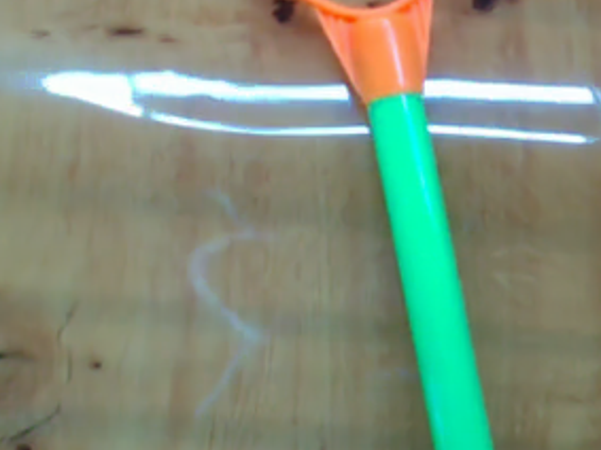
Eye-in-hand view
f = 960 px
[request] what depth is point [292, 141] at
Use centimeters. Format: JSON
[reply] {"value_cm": 34.5}
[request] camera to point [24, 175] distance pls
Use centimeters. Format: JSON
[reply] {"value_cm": 35.2}
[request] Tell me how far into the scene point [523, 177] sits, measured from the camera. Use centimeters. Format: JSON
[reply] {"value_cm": 33.9}
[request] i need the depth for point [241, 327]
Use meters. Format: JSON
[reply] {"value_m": 0.346}
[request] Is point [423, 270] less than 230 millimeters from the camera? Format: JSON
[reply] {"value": false}
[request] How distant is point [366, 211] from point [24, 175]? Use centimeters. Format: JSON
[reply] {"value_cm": 11.9}
